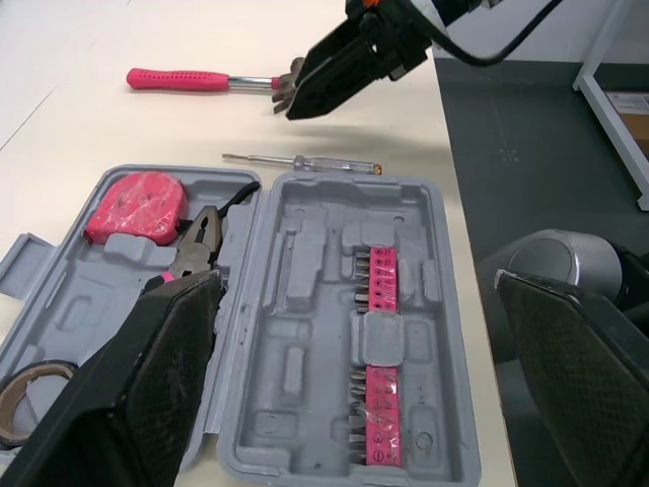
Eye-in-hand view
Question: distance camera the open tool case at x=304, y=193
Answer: 0.286 m.

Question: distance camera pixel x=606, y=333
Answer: 0.065 m.

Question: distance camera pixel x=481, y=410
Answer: 0.209 m.

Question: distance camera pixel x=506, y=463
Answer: 0.193 m.

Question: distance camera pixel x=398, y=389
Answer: 0.205 m.

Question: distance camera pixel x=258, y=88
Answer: 0.389 m.

